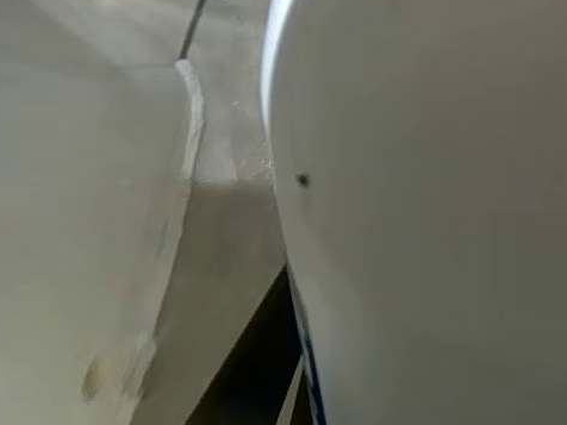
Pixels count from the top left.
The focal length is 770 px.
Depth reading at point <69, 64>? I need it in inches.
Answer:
14
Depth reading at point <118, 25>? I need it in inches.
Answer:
14
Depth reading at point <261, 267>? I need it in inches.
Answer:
14
